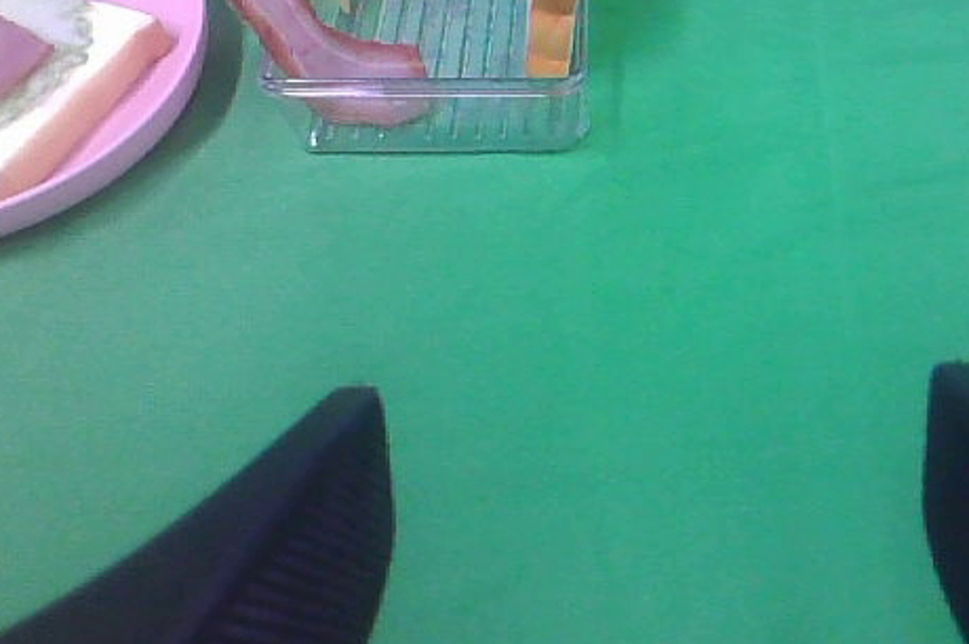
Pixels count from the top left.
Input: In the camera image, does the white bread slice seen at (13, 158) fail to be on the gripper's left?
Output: no
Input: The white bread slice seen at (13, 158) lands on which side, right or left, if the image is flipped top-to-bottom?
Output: left
